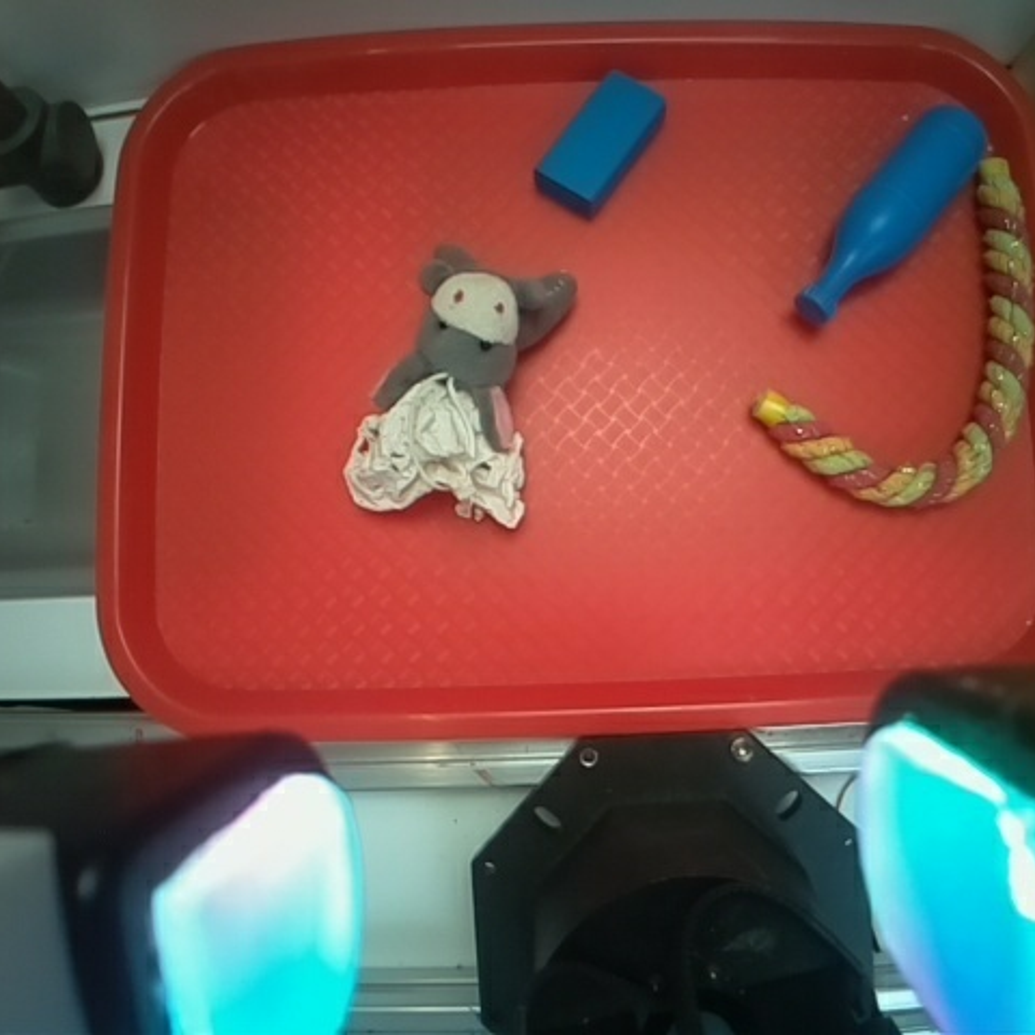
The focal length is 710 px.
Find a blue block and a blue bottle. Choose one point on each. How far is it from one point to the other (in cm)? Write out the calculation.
Blue block: pixel (598, 145), depth ≈ 29.3 cm
Blue bottle: pixel (893, 210), depth ≈ 27.4 cm
Offset in the image plane ≈ 12.2 cm
Depth offset = 29.3 - 27.4 = 1.9 cm
Distance = sqrt(offset in the image plane^2 + depth offset^2) = sqrt(12.2^2 + 1.9^2) = 12.3 cm
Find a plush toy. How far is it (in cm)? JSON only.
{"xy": [473, 326], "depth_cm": 25.2}
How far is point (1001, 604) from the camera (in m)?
0.292
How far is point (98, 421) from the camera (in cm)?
29.4
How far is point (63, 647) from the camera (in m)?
0.286
